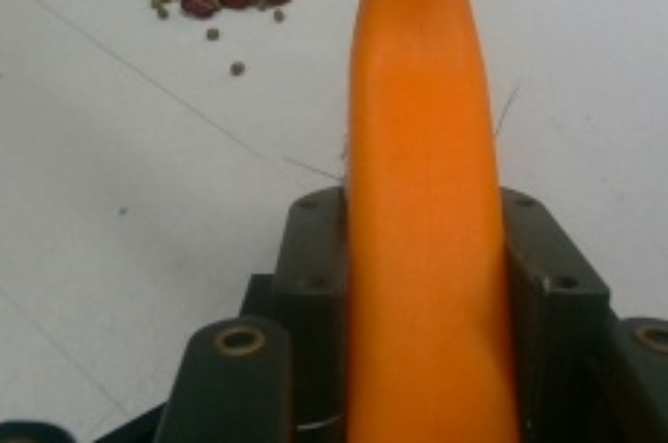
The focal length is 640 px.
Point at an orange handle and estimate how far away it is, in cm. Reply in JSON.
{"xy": [430, 368], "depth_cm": 8.0}
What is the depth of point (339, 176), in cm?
23.0
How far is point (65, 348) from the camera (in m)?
0.192
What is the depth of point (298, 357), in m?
0.078
